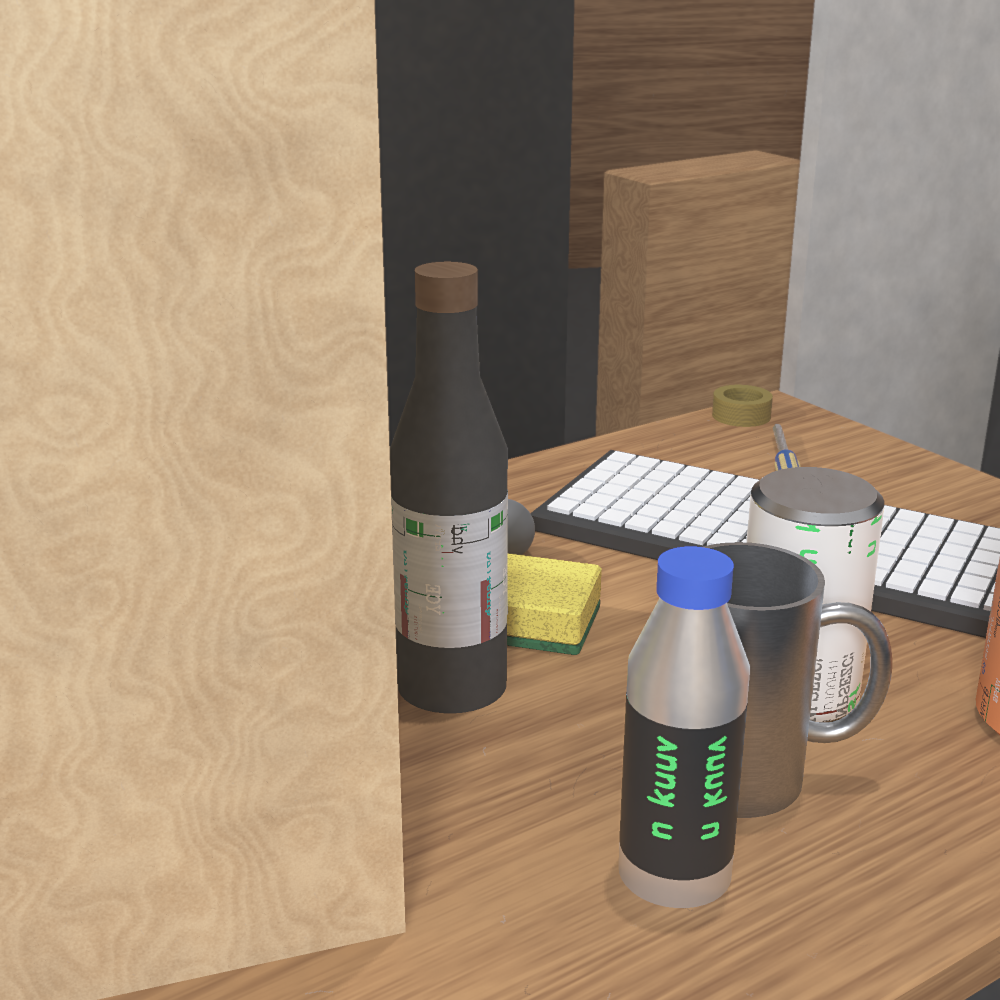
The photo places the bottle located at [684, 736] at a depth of 21.8 inches.
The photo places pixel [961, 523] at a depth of 35.5 inches.
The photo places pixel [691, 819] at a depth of 22.5 inches.
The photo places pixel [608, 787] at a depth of 26.3 inches.
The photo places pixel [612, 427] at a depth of 88.5 inches.
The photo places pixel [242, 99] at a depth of 16.7 inches.
